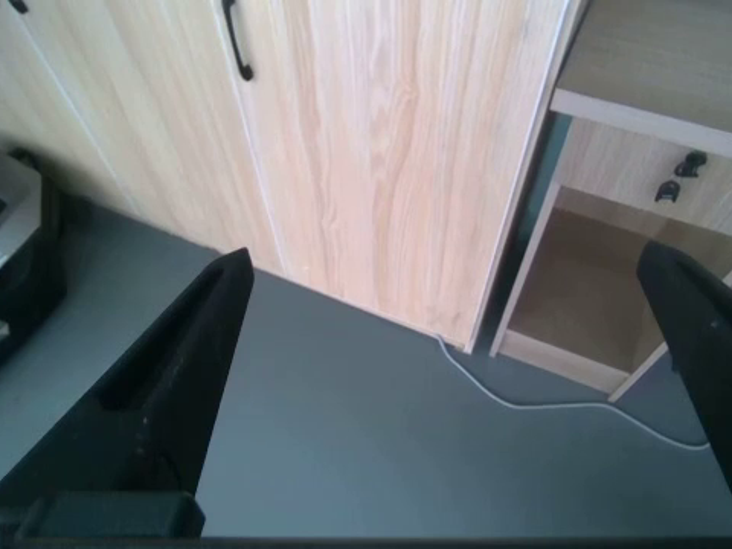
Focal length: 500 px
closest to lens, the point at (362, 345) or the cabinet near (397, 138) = cabinet near (397, 138)
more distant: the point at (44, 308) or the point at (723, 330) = point at (44, 308)
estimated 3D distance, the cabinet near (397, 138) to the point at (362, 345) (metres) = 0.57
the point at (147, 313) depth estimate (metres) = 1.21
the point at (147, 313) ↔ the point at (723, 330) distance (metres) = 1.26
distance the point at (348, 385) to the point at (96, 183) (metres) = 0.76
